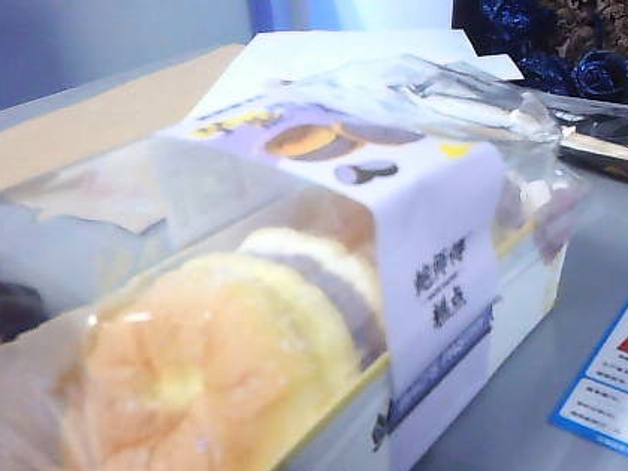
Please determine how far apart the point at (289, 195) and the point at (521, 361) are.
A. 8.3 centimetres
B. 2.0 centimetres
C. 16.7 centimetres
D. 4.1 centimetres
A.

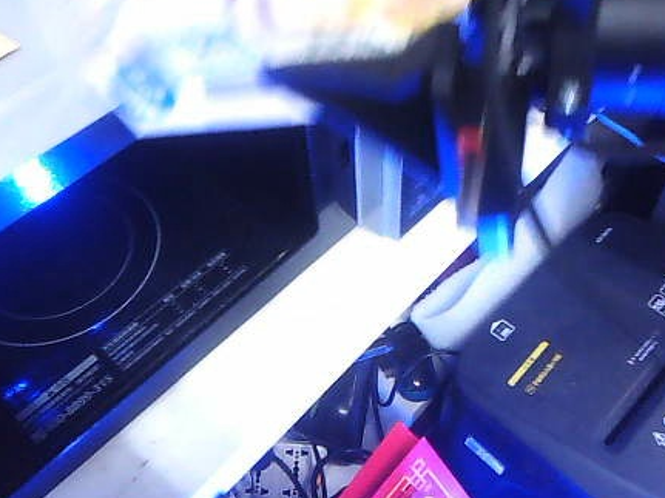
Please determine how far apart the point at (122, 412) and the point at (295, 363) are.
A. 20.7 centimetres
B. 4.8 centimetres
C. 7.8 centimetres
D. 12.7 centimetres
D.

